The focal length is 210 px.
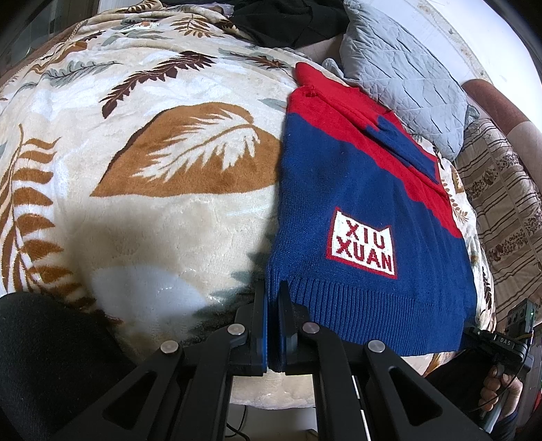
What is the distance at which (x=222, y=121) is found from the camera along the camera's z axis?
17.2 centimetres

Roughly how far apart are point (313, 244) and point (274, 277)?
0.04 meters

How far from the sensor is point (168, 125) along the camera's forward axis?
5.74 inches

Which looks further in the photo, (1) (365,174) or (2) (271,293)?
(1) (365,174)

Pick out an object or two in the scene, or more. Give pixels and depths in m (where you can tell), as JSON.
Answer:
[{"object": "grey quilted pillow", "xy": [400, 77], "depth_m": 0.400}, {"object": "black garment", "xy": [286, 18]}, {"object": "striped cover", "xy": [504, 201]}]

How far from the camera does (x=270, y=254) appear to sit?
126 mm

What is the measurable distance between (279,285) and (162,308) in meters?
0.07

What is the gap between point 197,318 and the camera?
100 mm

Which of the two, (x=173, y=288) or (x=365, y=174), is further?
(x=365, y=174)

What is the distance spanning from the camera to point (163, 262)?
0.338 ft

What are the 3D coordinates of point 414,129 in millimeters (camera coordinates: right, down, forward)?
(427, -277, 489)

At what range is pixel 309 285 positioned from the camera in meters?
0.12

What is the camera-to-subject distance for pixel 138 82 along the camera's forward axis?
0.528 feet

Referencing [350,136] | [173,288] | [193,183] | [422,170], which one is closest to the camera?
[173,288]

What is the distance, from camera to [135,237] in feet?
0.33

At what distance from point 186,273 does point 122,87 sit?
0.21 metres

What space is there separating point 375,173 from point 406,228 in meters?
0.08

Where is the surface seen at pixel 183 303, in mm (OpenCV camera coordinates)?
(-46, 43, 99)
